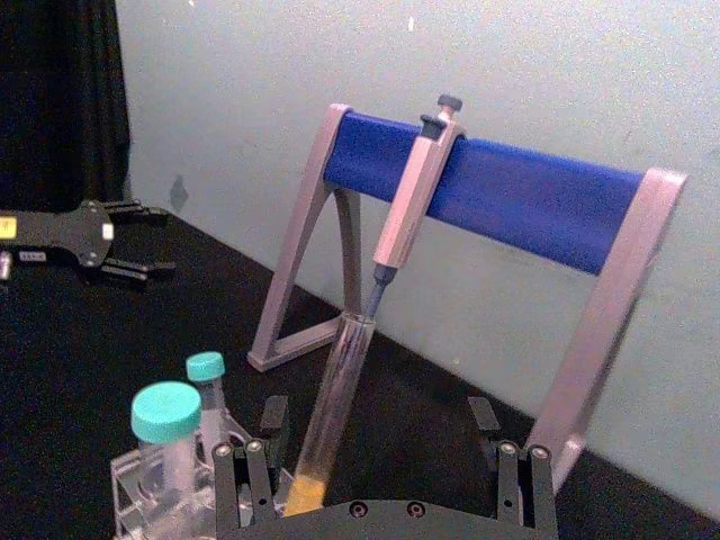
Comparing point [433, 486] and point [451, 342], the smaller distance from the camera belongs to point [433, 486].
The picture puts point [298, 53] at a depth of 585 mm.
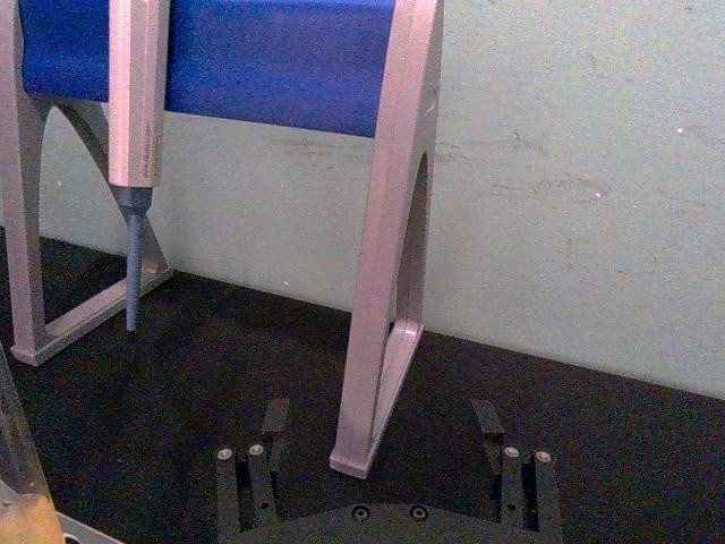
Comparing point [75, 271] and point [697, 515], the smaller distance from the camera belongs to point [697, 515].
The picture puts point [625, 86] at a depth of 298 mm.
